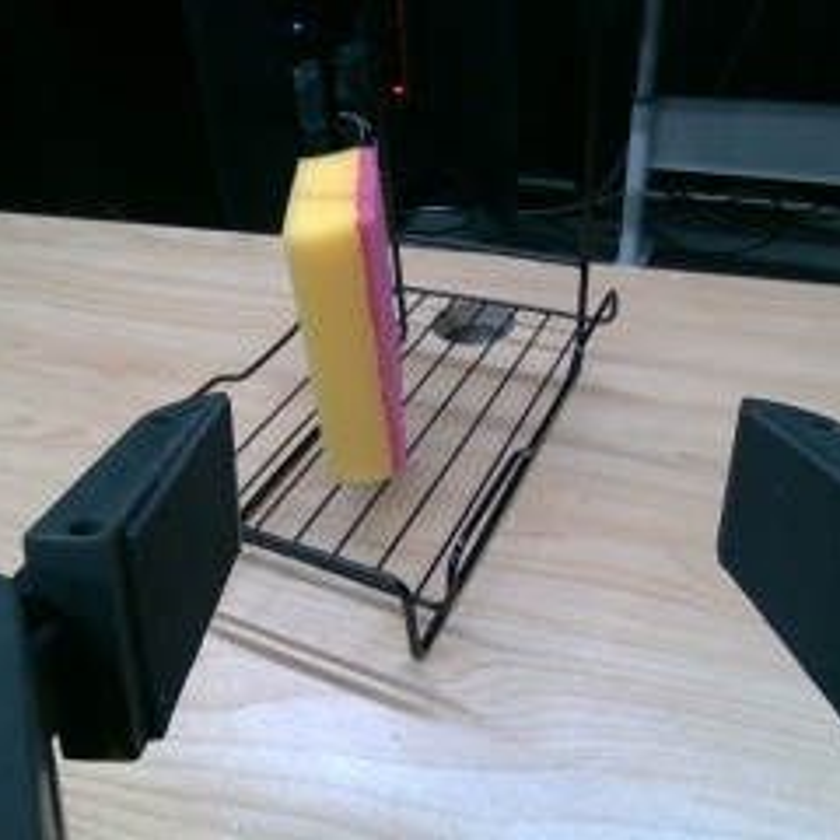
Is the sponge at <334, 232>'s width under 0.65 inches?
nope
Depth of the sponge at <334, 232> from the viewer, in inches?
approximately 9.4 inches
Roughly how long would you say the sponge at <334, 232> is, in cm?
approximately 12.3 centimetres
